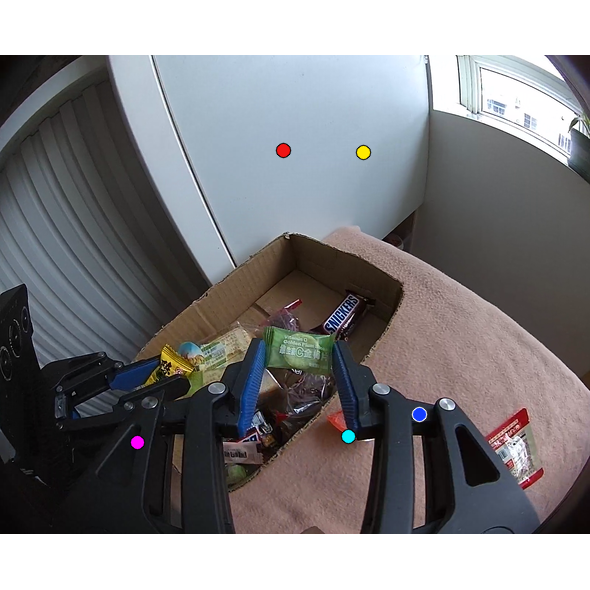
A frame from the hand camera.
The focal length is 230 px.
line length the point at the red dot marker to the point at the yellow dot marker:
0.173 m
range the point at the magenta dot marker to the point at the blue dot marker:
0.098 m
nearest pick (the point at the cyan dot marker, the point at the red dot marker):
the point at the cyan dot marker
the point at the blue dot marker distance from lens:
0.064 m
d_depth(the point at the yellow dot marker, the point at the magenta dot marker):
0.282 m
